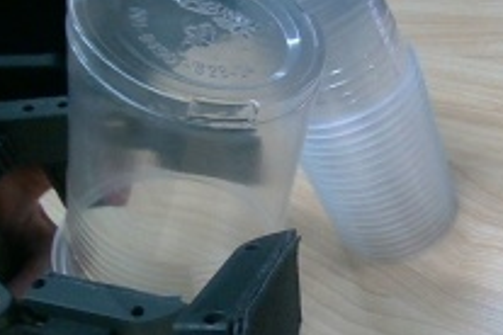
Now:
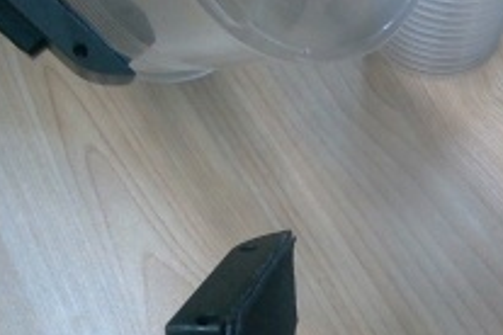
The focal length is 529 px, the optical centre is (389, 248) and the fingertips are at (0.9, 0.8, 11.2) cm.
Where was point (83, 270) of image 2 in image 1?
out of view
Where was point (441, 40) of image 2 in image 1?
[404, 220]
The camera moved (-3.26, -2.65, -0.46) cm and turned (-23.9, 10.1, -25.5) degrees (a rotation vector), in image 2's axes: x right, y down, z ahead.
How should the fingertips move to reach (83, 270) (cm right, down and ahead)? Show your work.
In image 1: out of view, so can't triangulate
Depth ~ 21.5 cm
Right of the camera = (x - centre x) * depth / focal length = (83 - 389) * 21.5 / 529 = -12.4 cm
Down from the camera = (y - centre y) * depth / focal length = (270 - 248) * 21.5 / 529 = 0.9 cm
Offset = (right, down, depth) - fingertips = (-12.4, 0.9, 21.5) - (0.9, 0.8, 11.2) = (-13.3, 0.1, 10.3) cm
If I closed now, would that point be between the fingertips? no
